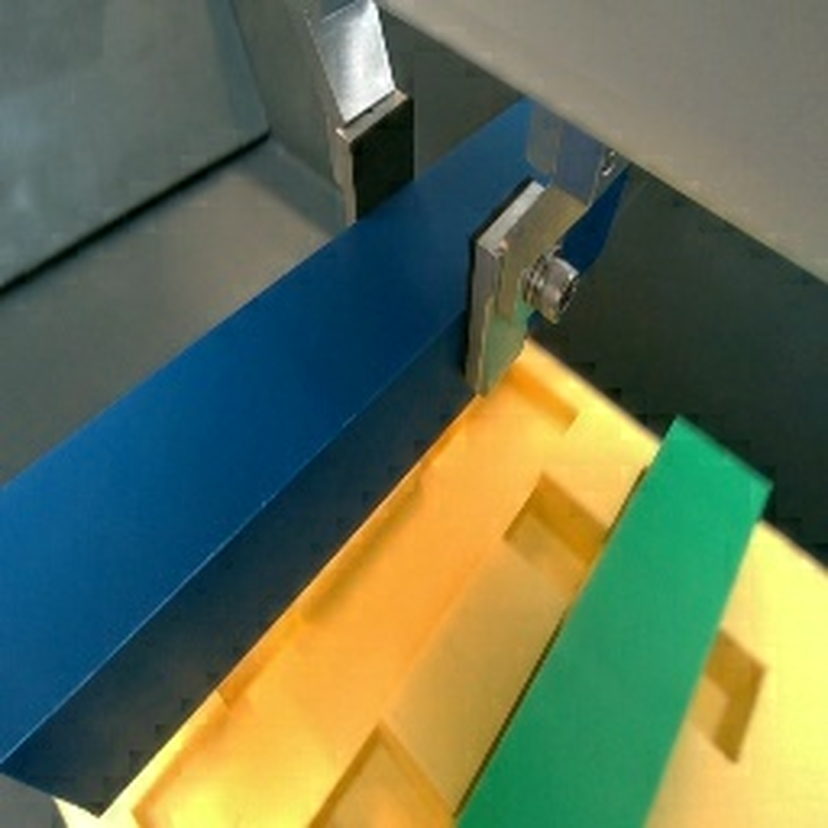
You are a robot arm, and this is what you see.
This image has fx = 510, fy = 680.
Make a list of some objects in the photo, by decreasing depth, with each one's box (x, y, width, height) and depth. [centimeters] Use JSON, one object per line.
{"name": "yellow plastic tray", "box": [104, 346, 724, 482], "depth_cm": 17.6}
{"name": "green rectangular block", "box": [459, 420, 311, 408], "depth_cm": 13.9}

